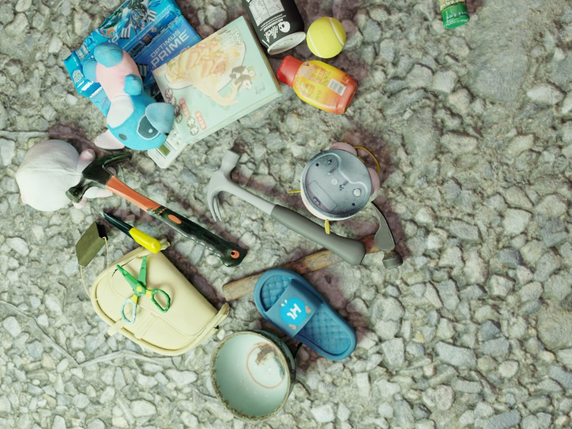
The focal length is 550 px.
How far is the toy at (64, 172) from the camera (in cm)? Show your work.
Edges: (19, 193), (113, 193)
Real size ≈ 17.8 cm
Apparent size = 113 − 19 = 94 px
Distance from the camera = focal length × real size ÷ apparent size = 550 × 17.8 ÷ 94 = 104.1 cm
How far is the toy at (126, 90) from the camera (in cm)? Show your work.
Edges: (111, 42), (111, 149)
Real size ≈ 18.7 cm
Apparent size = 149 − 42 = 107 px
Distance from the camera = focal length × real size ÷ apparent size = 550 × 18.7 ÷ 107 = 96.1 cm
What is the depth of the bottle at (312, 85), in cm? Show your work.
Edges: (279, 66), (352, 100)
Real size ≈ 13.6 cm
Apparent size = √((352 − 279)² + (100 − 66)²) = 81 px
Distance from the camera = focal length × real size ÷ apparent size = 550 × 13.6 ÷ 81 = 92.3 cm
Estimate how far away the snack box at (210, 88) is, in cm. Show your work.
Edges: (164, 99), (261, 46)
Real size ≈ 19.2 cm
Apparent size = √((261 − 164)² + (99 − 46)²) = 111 px
Distance from the camera = focal length × real size ÷ apparent size = 550 × 19.2 ÷ 111 = 95.1 cm
